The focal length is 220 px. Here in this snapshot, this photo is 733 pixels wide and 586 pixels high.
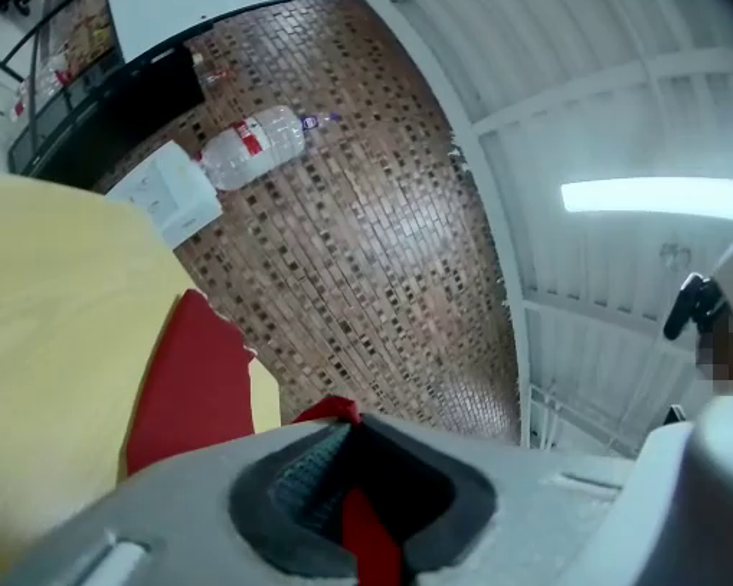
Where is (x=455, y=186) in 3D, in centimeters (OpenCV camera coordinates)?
(67.8, -81.7, 153.3)

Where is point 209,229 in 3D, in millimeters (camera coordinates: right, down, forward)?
(-841, -358, 1008)

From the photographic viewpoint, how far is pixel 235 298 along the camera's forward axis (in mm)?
1116

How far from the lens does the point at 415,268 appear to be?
4.969ft

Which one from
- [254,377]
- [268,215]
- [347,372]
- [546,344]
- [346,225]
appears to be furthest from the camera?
[546,344]

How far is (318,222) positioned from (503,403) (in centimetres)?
301.7

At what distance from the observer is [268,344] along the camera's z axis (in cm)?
122.2

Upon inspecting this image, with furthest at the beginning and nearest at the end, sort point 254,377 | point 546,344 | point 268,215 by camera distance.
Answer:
point 546,344
point 268,215
point 254,377

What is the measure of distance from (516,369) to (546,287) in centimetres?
107.4

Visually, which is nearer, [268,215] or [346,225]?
[268,215]

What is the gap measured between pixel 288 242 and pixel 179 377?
103.8 cm

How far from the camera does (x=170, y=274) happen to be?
0.387 metres

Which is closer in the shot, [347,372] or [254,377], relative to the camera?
[254,377]

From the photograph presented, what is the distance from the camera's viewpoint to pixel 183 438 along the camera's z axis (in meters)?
0.180

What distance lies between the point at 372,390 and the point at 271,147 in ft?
5.347

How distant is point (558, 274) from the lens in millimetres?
1792

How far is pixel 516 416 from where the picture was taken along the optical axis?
8.778 feet

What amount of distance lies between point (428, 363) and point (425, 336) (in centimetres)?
26.1

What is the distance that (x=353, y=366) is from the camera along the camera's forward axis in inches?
57.51

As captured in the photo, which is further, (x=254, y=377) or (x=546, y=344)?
(x=546, y=344)

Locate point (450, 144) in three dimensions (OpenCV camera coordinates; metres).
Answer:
(0.638, -1.139, 1.462)

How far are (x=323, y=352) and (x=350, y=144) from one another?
1317 mm

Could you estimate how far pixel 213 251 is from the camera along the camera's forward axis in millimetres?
1034
